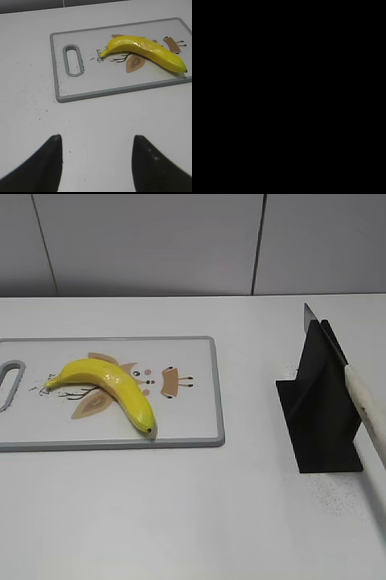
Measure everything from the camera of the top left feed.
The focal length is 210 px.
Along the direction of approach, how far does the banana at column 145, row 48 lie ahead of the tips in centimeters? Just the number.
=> 36.5
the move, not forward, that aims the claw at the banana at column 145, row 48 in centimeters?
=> 11.0 right and 1.0 up
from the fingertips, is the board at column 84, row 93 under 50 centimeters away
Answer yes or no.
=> yes
